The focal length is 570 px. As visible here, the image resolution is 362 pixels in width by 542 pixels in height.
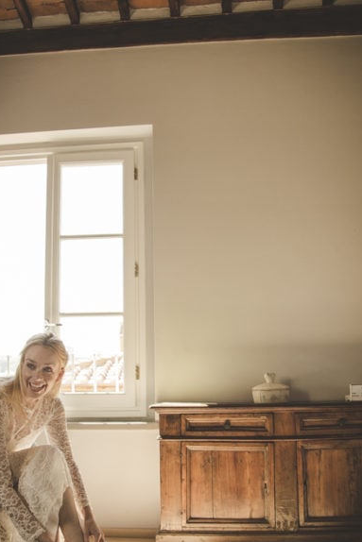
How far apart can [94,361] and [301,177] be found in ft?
5.74

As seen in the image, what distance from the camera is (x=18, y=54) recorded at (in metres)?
3.89

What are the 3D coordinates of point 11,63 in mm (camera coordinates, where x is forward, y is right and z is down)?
(3896, -1146, -1398)

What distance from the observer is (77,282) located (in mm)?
3714

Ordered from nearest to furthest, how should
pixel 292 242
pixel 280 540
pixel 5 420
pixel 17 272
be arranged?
1. pixel 5 420
2. pixel 280 540
3. pixel 292 242
4. pixel 17 272

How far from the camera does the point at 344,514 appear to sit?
285 cm

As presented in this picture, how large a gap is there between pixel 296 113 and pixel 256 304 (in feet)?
4.10

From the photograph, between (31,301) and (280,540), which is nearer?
(280,540)

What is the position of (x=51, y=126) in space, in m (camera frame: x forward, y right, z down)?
(3.80, -0.86, -0.96)

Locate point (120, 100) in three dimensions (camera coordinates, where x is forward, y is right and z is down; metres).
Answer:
(3.79, -0.40, -1.12)

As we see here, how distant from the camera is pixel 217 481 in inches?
114

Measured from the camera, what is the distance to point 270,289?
3.50 metres

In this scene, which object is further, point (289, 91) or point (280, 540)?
point (289, 91)

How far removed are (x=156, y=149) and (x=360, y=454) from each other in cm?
220

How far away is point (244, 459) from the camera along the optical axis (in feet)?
9.54

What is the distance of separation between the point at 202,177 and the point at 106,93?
2.85ft

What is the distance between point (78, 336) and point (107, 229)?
733mm

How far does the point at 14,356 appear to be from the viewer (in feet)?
13.0

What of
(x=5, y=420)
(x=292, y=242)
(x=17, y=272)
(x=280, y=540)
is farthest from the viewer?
(x=17, y=272)

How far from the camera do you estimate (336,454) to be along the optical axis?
2.91 meters

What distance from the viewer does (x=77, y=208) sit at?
3834 mm

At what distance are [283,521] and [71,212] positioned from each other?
7.60ft

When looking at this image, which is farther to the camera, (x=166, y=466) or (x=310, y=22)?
(x=310, y=22)
